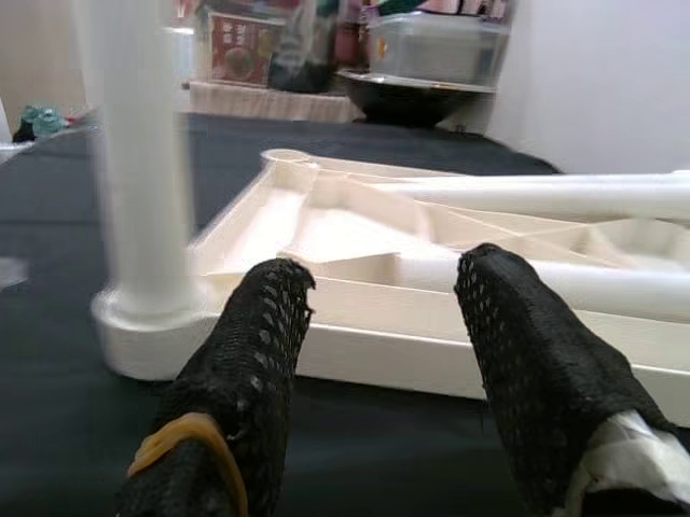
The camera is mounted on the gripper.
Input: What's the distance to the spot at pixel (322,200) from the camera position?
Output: 43.0 cm
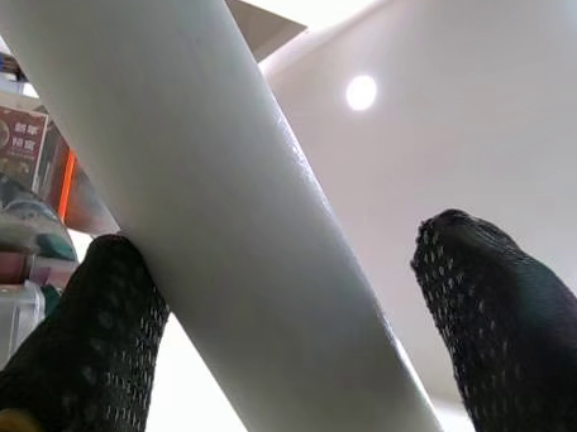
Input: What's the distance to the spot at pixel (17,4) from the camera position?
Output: 7.4 cm
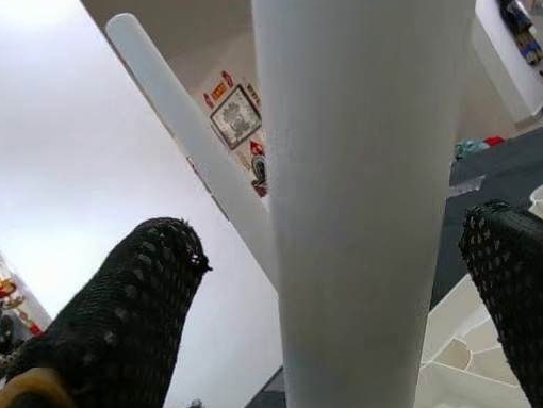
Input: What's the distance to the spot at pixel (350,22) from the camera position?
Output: 6.4 cm
